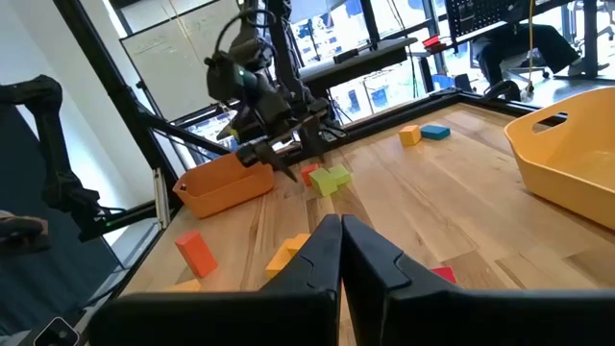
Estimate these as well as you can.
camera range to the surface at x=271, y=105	511 mm
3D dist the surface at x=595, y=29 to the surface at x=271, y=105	3438 mm
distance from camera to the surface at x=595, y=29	2645 mm
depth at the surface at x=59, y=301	1940 mm
